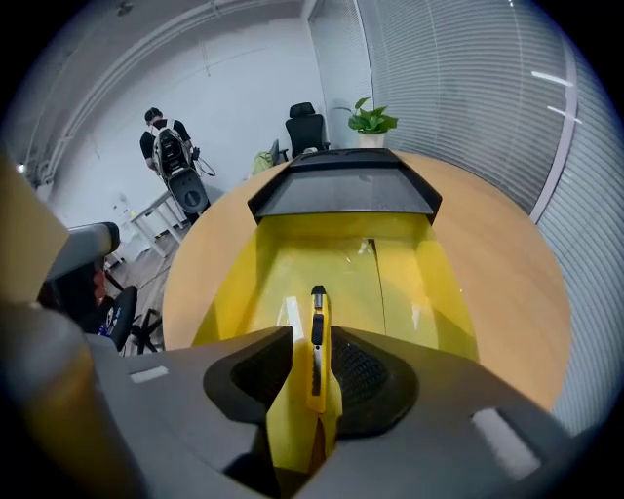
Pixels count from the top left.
Prompt: How far is the spot at column 227, row 175 from me, looking through this camera (m)? Number only.
Response: 2.001

Prompt: Say the depth of the spot at column 406, row 252. Measure in m. Number only.
Response: 0.158

Prompt: Checking: how far is the spot at column 431, row 172 from my camera right now (m)? Number only.
Response: 0.358

Prompt: which one closer to camera, the spot at column 182, row 220 or the yellow tray at column 430, row 283?
Response: yellow tray at column 430, row 283

Prompt: The yellow tray at column 430, row 283 from the spot at column 377, row 309, distance (m)? Number only.
Response: 0.059

Prompt: What's the distance to the spot at column 186, row 227 from the camera position (m)? Number only.
Response: 2.143

Prompt: How much farther into the scene does the spot at column 377, row 236 lie than the spot at column 377, row 309 (m)? Number only.
Response: 0.045

Prompt: how far the spot at column 406, row 252 from the spot at column 186, row 227
Measure in m. Number only.
Response: 3.077

